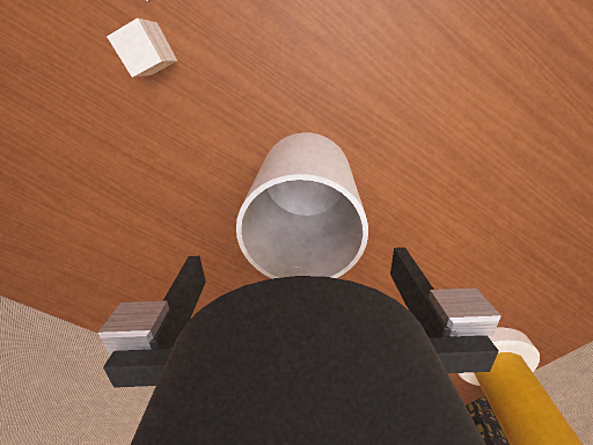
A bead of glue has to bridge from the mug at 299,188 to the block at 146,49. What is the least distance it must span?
3.6 inches
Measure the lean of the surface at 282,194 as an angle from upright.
90°
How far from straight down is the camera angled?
31°
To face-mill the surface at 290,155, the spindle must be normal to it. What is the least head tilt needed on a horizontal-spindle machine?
0°
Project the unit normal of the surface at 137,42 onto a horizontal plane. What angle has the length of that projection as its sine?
0°
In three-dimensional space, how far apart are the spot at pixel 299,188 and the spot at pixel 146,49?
5.6 inches
